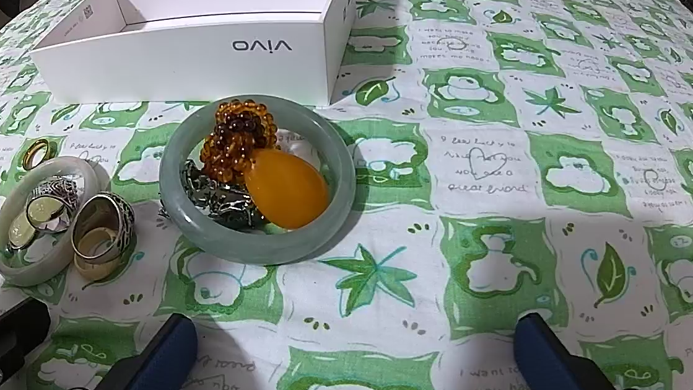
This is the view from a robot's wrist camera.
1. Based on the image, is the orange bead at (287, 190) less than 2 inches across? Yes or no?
yes
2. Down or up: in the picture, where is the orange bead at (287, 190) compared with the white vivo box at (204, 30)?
down
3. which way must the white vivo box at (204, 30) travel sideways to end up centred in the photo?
right
